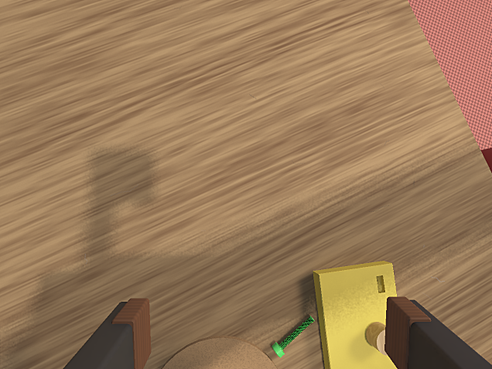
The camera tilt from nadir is 9°.
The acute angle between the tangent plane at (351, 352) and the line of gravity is 90°.
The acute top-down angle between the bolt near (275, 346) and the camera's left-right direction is 39°.
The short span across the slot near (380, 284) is 0.2 in.
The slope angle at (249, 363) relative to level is 0°.
